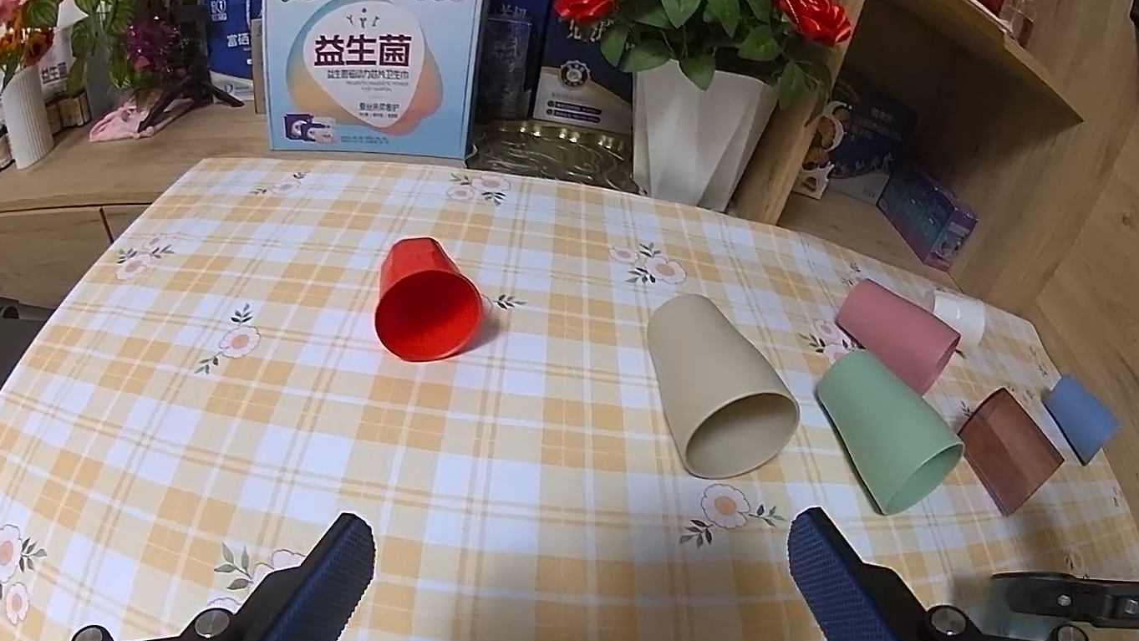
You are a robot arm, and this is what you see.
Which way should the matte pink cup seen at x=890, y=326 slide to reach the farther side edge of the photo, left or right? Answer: Left
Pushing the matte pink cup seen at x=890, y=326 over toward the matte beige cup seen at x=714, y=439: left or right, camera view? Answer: Left
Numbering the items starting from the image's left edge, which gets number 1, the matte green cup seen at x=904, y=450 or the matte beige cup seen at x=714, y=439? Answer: The matte beige cup
